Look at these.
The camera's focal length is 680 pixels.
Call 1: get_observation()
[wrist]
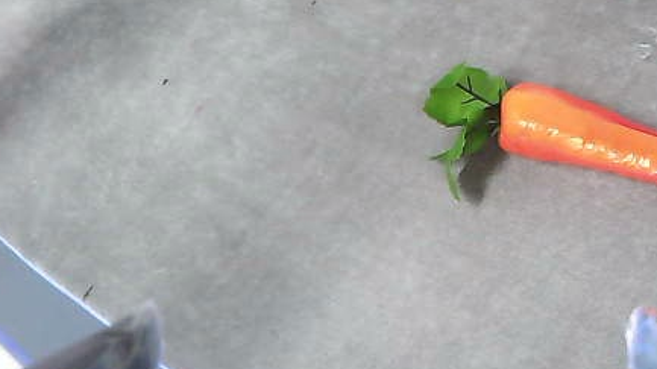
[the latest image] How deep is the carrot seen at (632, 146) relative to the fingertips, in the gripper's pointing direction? 224 millimetres.
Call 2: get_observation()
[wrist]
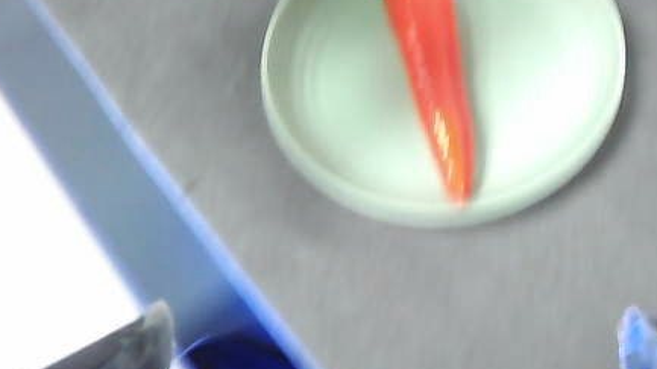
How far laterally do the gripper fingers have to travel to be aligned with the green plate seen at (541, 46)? Right 82 millimetres.
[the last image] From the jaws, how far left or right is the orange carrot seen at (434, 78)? Right 19 millimetres.
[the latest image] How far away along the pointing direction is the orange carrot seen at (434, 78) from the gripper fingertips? 249 millimetres.
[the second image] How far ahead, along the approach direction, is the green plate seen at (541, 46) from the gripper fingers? 287 millimetres.
